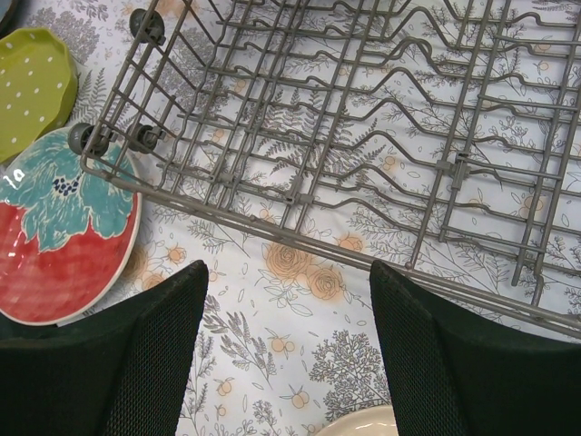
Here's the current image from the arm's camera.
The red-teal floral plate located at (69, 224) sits 344 millimetres from the gripper's fingertips.
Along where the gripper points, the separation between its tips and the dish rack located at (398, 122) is 195 millimetres.
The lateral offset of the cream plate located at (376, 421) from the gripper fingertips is 66 millimetres right.
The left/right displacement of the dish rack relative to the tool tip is 98 millimetres right.
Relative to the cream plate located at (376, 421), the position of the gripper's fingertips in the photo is higher.
